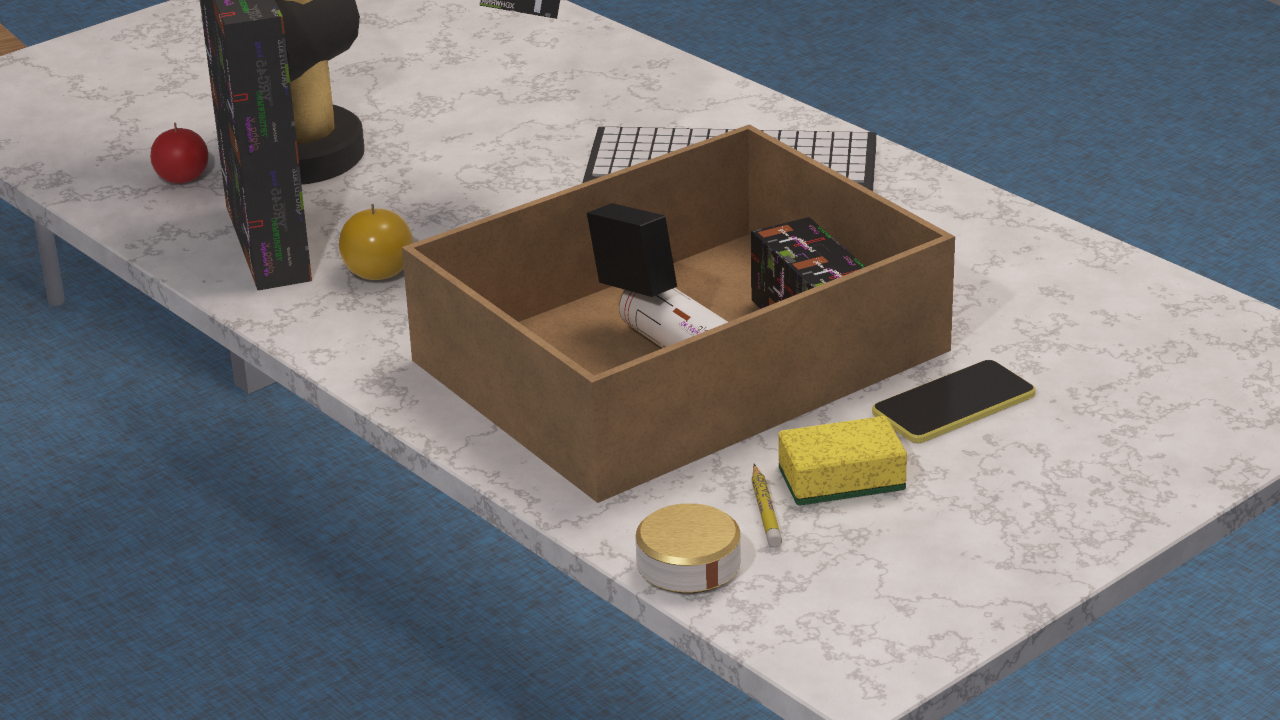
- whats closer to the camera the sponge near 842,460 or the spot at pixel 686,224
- The sponge near 842,460 is nearer the lens.
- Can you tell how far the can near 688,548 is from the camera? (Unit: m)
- The camera is 2.02 meters from the can near 688,548.
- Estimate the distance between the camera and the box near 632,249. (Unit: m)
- The box near 632,249 sits about 2.30 meters away.
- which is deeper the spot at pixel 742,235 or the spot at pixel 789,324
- It's the spot at pixel 742,235.
